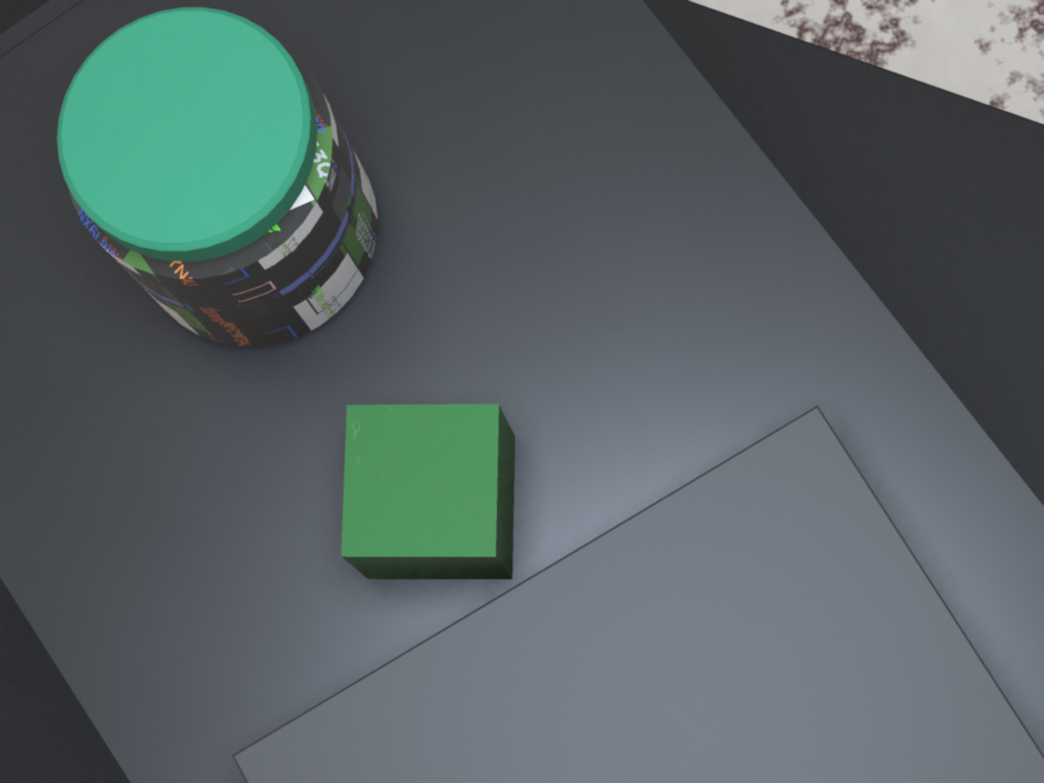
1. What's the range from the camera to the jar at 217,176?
approximately 0.652 m
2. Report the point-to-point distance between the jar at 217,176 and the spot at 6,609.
approximately 0.470 m
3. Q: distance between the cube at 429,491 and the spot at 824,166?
approximately 0.447 m
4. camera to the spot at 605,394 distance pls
approximately 0.738 m
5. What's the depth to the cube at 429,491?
approximately 0.685 m
